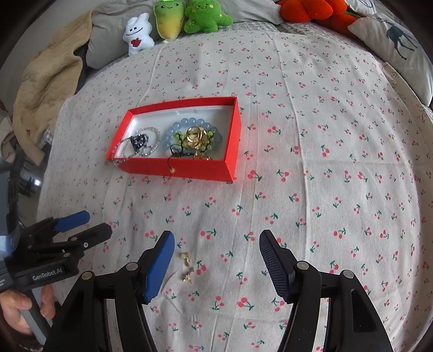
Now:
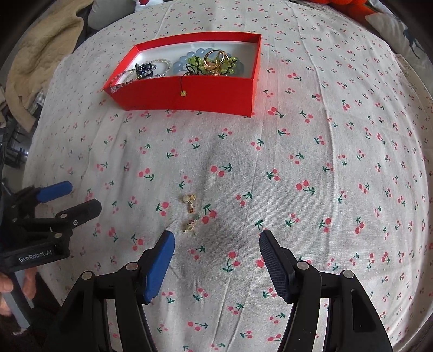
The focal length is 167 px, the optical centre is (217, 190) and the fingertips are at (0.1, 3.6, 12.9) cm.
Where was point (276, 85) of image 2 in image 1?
[256, 143]
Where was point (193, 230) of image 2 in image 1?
[190, 279]
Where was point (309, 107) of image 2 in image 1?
[286, 163]
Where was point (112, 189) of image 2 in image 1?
[124, 245]
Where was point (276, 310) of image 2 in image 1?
[256, 338]
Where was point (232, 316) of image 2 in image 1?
[221, 341]
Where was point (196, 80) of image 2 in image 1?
[180, 162]
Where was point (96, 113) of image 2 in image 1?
[103, 173]
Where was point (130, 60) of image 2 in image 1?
[126, 126]
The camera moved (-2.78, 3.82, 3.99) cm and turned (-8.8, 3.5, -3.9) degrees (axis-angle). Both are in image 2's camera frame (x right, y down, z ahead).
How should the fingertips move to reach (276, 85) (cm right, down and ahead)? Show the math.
Match in image 1: (256, 143)
Lens distortion: too large to triangulate
Depth by eye ~ 16.7 cm
Right of the camera ~ 7.2 cm
Down from the camera ~ -13.0 cm
From the fingertips = (right, down, depth) - fingertips = (7.2, -13.0, 16.7) - (0.1, 3.6, 12.9) = (7.1, -16.6, 3.8) cm
Would the fingertips close on that exact spot? no
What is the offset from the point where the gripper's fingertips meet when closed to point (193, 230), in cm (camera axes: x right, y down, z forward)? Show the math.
Match in image 1: (190, 279)
Lens distortion: too large to triangulate
Depth by eye ~ 14.5 cm
Right of the camera = (x - centre x) * depth / focal length = (193 - 217) * 14.5 / 167 = -2.1 cm
Down from the camera = (y - centre y) * depth / focal length = (230 - 190) * 14.5 / 167 = 3.5 cm
From the fingertips = (right, down, depth) - fingertips = (-2.1, 3.5, 14.5) - (0.1, 3.6, 12.9) = (-2.2, -0.1, 1.6) cm
Would the fingertips close on that exact spot? no
